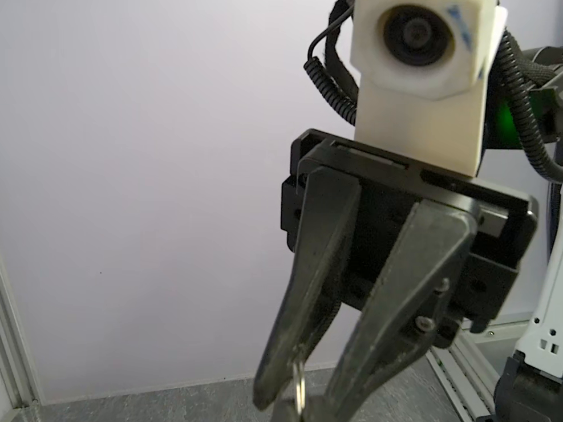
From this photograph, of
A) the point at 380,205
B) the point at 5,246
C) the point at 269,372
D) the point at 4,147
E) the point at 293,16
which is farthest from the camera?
the point at 5,246

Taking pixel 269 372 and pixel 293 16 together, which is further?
pixel 293 16

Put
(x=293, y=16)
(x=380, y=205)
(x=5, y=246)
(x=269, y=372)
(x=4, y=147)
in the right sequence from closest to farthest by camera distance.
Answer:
1. (x=269, y=372)
2. (x=380, y=205)
3. (x=293, y=16)
4. (x=4, y=147)
5. (x=5, y=246)

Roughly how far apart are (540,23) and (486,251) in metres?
0.657

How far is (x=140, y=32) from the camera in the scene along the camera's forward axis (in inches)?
23.53

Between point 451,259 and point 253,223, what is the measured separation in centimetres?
55.1

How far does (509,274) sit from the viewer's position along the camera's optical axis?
0.139 meters

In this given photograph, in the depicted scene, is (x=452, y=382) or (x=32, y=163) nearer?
(x=452, y=382)

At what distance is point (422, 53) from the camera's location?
10.2 centimetres

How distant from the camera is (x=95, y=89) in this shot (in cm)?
61.9

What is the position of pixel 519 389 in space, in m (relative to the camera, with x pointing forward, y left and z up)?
(0.385, -0.242, -0.169)

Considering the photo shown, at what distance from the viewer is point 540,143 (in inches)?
7.42

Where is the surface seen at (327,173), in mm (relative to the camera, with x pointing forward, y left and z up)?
(154, -19, 14)

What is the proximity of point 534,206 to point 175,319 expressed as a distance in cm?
66.9

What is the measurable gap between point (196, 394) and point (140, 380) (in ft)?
0.479

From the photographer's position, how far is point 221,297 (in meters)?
0.702

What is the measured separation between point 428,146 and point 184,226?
0.572m

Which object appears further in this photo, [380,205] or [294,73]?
[294,73]

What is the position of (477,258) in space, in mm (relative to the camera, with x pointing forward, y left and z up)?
(145, -75, -17)

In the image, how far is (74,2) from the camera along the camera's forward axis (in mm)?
588

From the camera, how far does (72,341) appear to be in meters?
0.727

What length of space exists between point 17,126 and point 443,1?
2.372 feet

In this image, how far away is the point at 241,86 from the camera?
616 mm
